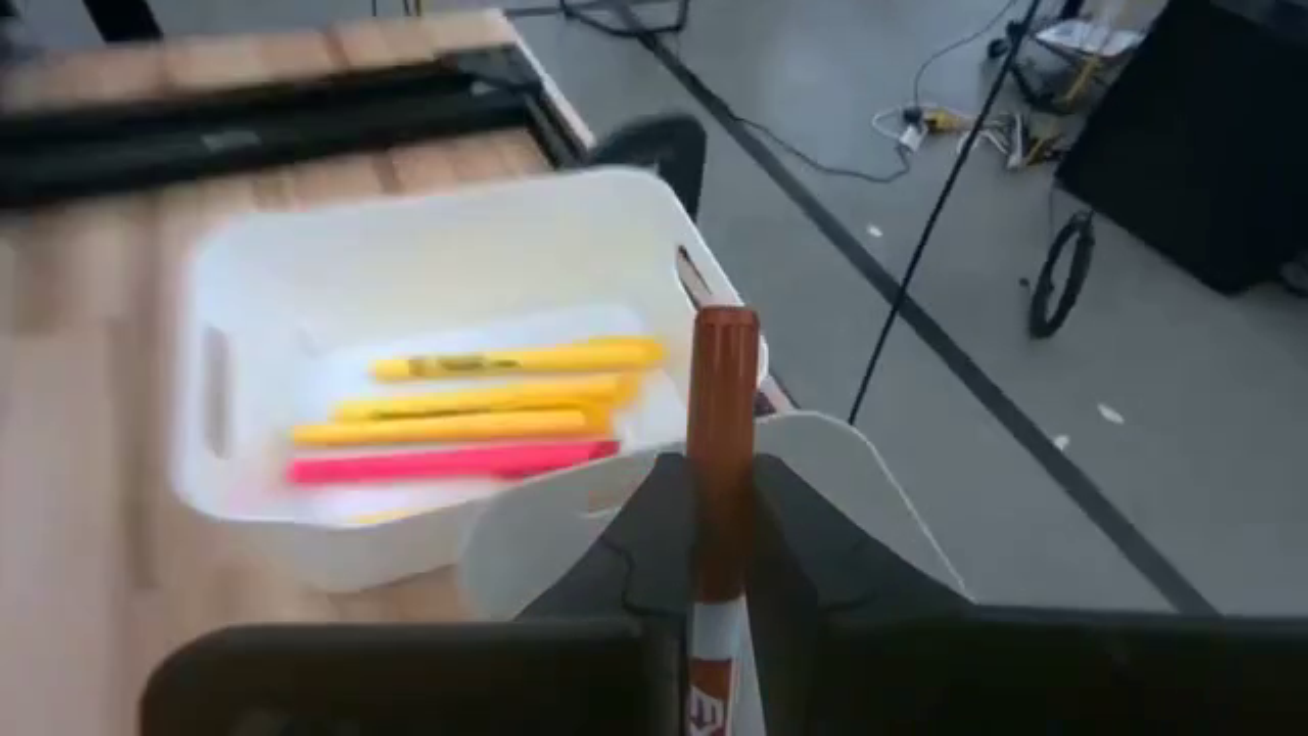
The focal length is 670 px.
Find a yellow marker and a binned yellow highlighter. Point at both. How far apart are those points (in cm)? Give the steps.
Yellow marker: at (605, 354), depth: about 32.4 cm
Binned yellow highlighter: at (556, 422), depth: about 29.5 cm
Offset in the image plane: about 3.7 cm
Depth offset = 32.4 - 29.5 = 2.9 cm
Total distance = sqrt(offset in the image plane^2 + depth offset^2) = sqrt(3.7^2 + 2.9^2) = 4.7 cm
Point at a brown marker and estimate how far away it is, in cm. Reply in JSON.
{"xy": [724, 360], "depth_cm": 9.8}
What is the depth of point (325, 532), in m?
0.21
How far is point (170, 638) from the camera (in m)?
0.24
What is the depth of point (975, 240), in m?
1.83
